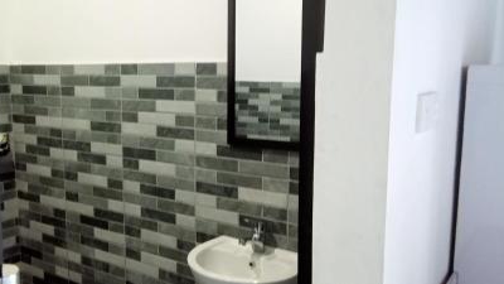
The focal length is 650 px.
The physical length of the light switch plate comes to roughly 0.11 m.
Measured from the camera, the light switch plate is 1.88 m away.
